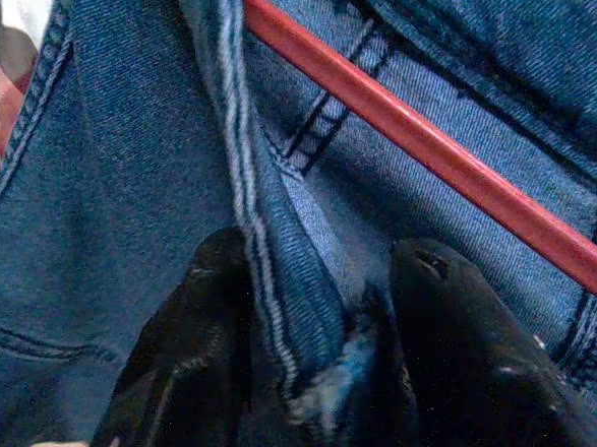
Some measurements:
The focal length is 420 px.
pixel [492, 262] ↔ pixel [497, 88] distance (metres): 0.040
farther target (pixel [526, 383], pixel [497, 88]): pixel [497, 88]
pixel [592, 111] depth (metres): 0.087
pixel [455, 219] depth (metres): 0.098
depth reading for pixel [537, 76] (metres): 0.087
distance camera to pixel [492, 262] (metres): 0.097
